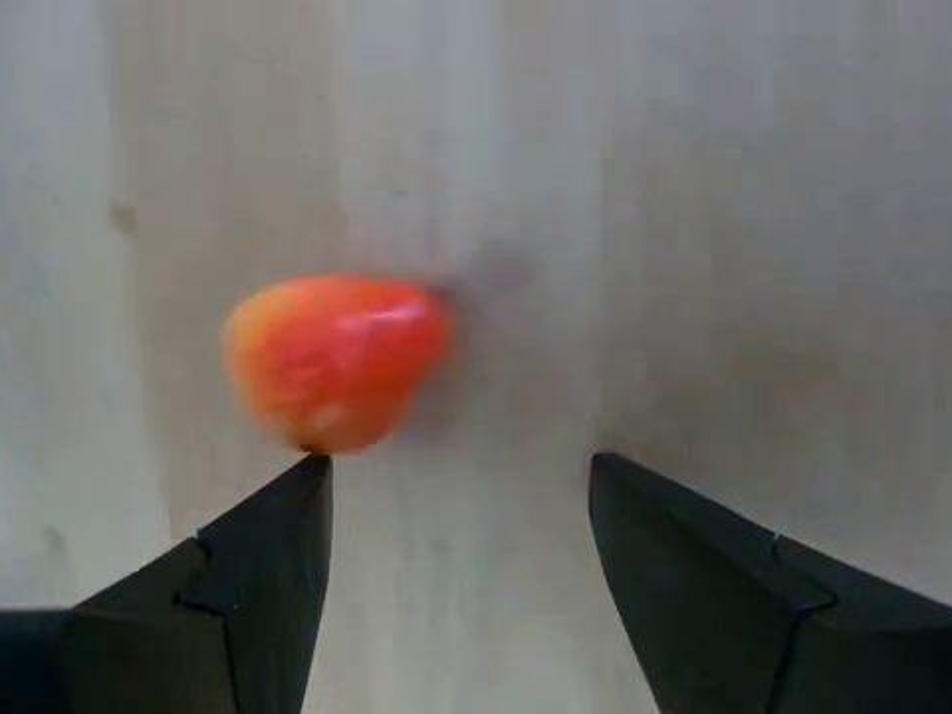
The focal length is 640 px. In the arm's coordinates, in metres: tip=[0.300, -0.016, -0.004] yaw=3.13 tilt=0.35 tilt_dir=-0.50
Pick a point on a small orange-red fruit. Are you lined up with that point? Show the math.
Small orange-red fruit: at (336, 361)
Going straight down, the gripper lands at: (469, 455)
Offset right in the picture ≈ -0.016 m
Offset up in the picture ≈ 0.021 m
Picture right, in the arm's axes = (cos(yaw), sin(yaw)) = (cos(3.13), sin(3.13)) = (-1.000, 0.012)
Picture up, in the arm's axes = (-sin(yaw), cos(yaw)) = (-0.012, -1.000)
Move = offset right * picture right + offset up * picture up = -0.016 * (-1.000, 0.012) + 0.021 * (-0.012, -1.000) = (0.016, -0.021) m
New position = tip + move = (0.300, -0.016) + (0.016, -0.021) = (0.316, -0.037) m
Distance to move = sqrt(0.016^2 + (-0.021)^2) = 0.026 m
Lined up (within 0.02 m)? 0.026 >= 0.02, so no
